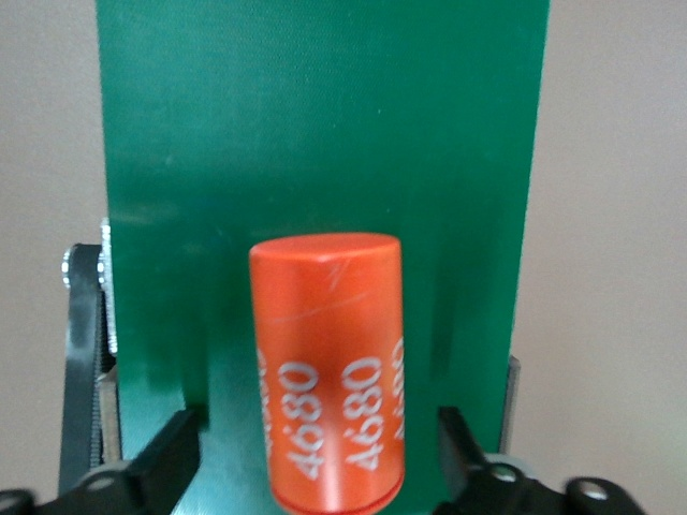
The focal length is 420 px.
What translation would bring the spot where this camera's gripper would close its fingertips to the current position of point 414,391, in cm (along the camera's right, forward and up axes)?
(3.7, 0.2, 1.1)

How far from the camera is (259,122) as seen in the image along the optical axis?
13.5cm

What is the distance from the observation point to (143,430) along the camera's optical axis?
147mm

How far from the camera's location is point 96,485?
0.103 metres

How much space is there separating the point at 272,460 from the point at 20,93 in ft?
0.621

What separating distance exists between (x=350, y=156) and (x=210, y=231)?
0.179 ft

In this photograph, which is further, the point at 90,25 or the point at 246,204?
the point at 90,25

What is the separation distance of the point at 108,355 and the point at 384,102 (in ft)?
0.468

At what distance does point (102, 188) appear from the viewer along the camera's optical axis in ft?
0.640

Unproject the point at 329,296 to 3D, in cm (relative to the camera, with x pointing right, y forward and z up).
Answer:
(-0.5, 11.3, -0.9)

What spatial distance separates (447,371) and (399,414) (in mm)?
39

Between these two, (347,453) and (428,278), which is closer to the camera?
(347,453)

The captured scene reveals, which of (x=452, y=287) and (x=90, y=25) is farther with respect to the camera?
(x=90, y=25)

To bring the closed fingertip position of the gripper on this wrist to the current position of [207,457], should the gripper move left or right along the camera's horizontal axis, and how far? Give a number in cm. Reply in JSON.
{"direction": "left", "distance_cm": 4.1}

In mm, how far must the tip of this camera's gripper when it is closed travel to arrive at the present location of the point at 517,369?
85

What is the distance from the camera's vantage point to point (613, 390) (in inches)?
10.85

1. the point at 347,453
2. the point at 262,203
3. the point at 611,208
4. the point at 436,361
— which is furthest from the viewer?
the point at 611,208

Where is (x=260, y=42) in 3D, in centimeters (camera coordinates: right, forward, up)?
(-2.7, 13.1, 7.0)

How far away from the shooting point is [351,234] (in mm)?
144

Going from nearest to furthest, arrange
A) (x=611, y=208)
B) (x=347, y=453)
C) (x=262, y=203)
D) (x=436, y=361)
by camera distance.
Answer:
1. (x=347, y=453)
2. (x=262, y=203)
3. (x=436, y=361)
4. (x=611, y=208)

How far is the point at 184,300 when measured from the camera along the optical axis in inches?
5.67

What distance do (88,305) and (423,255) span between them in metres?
0.134

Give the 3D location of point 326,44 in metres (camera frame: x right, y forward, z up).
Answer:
(-0.007, 0.135, 0.071)

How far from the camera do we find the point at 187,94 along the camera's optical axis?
0.130m

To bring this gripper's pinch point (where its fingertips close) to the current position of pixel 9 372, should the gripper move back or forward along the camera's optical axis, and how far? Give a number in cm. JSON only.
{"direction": "forward", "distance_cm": 3.7}

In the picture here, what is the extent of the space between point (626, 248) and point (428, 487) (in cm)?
19.3

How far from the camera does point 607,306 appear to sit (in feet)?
0.862
